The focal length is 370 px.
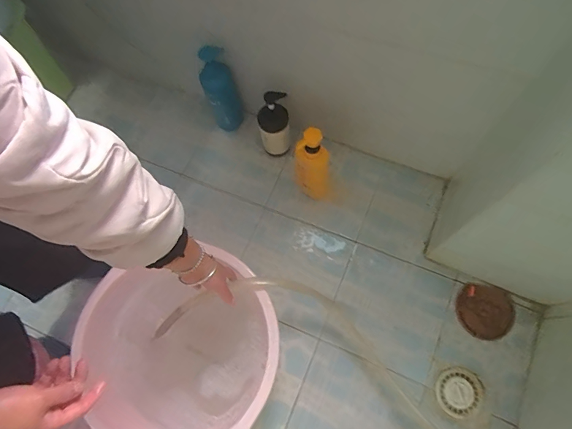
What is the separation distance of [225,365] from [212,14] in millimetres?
717

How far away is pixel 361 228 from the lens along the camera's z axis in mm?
922

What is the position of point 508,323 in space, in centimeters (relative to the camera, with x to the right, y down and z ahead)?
(49.5, 24.4, 83.3)

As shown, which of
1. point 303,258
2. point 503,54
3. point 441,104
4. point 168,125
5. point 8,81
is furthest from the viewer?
point 168,125

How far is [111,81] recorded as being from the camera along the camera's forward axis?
104.6cm

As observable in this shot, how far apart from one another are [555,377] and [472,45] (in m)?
0.597

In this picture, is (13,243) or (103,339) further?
(103,339)

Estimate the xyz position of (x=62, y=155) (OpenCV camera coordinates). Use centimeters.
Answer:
(-18.9, -4.9, 31.6)

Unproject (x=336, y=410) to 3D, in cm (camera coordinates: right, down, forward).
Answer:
(10.9, 42.1, 80.4)

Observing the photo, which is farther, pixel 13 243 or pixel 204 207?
pixel 204 207

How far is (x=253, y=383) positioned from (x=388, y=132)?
0.645 meters

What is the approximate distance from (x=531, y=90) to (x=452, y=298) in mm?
465

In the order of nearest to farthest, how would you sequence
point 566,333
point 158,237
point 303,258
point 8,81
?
point 8,81 < point 158,237 < point 566,333 < point 303,258

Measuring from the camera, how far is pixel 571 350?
65.2 centimetres

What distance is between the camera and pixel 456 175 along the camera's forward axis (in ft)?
2.949

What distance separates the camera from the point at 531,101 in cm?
65.0

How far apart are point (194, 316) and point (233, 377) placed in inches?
5.94

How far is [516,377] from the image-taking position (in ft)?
2.635

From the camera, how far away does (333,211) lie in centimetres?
93.7

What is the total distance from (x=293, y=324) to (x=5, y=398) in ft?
1.884

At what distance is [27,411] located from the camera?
0.392 metres

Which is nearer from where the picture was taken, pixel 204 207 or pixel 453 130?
pixel 453 130

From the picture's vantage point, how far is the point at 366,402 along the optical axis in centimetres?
80.3
